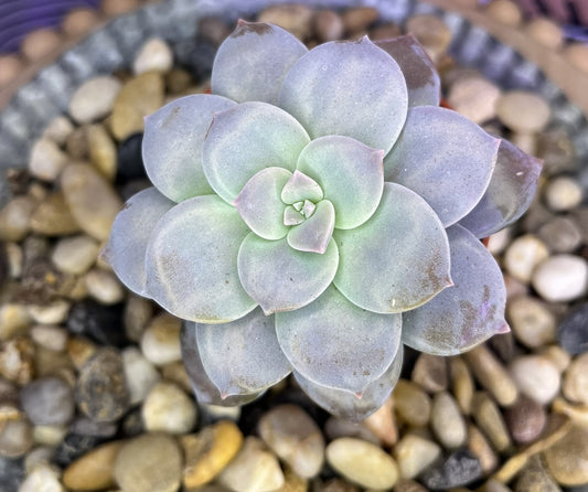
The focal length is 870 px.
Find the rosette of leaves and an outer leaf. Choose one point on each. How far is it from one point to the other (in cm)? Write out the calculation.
Rosette of leaves: at (320, 220), depth ≈ 20.8 cm
Outer leaf: at (394, 255), depth ≈ 20.6 cm
Gap across the image ≈ 1.9 cm
Depth gap = 20.8 - 20.6 = 0.2 cm
Straight-line distance = sqrt(gap across the image^2 + depth gap^2) = sqrt(1.9^2 + 0.2^2) = 1.9 cm
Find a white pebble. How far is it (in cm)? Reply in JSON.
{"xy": [94, 99], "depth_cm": 30.3}
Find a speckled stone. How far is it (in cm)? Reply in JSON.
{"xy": [103, 387], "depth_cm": 27.0}
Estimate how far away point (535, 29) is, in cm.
30.2
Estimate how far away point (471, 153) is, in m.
0.211
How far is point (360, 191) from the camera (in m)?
0.207
